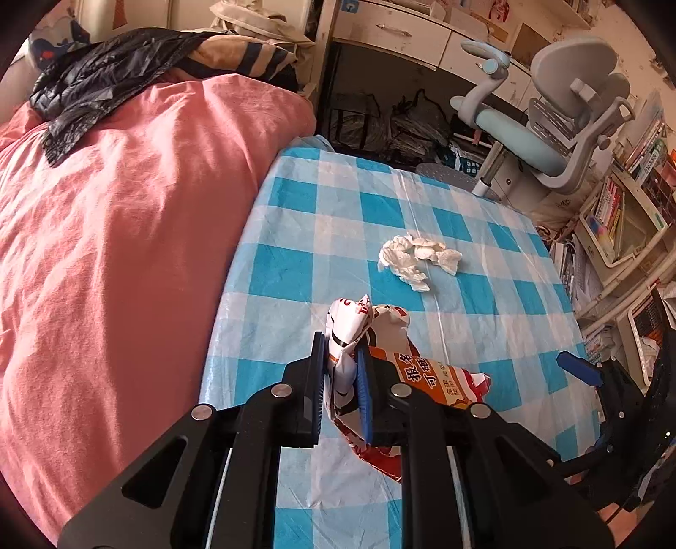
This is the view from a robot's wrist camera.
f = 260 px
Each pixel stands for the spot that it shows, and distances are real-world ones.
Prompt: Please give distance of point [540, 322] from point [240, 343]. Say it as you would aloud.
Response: thirty-six centimetres

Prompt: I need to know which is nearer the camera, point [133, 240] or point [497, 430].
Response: point [497, 430]

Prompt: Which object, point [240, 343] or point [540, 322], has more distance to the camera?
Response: point [540, 322]

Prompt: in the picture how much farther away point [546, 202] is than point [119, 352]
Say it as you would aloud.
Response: fifty-six centimetres

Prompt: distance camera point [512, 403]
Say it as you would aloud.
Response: twenty centimetres

